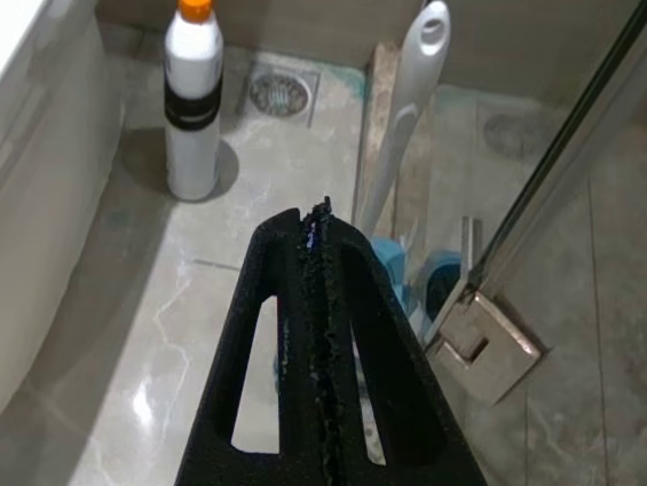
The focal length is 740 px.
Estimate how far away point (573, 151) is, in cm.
35.6
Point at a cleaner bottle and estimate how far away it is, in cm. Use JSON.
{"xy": [192, 94], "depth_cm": 76.3}
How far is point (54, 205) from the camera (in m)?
0.780
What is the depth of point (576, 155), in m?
0.354
